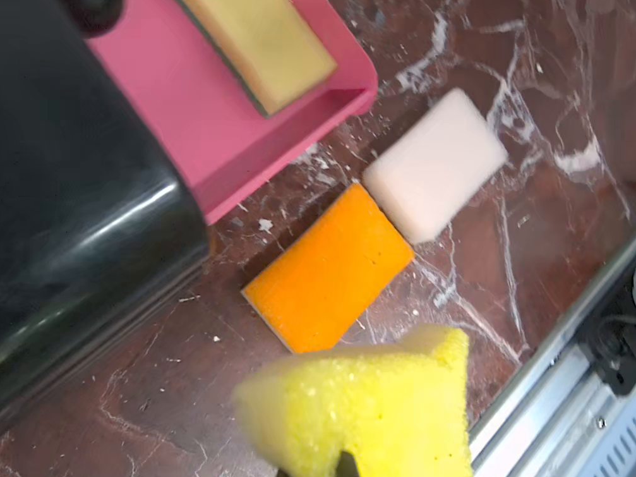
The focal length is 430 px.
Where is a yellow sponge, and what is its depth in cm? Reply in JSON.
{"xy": [379, 401], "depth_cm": 10.1}
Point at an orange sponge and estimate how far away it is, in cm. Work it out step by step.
Position in the image: (330, 267)
Edges: (273, 331), (389, 220)
Size in the image = √((389 − 273)² + (331 − 220)²) = 161 px
Physical size ≈ 11.5 cm
Depth = focal length × physical size / size in the image = 430 × 11.5 / 161 = 30.7 cm
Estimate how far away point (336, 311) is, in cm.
29.9
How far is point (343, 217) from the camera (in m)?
0.312
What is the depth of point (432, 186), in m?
0.332
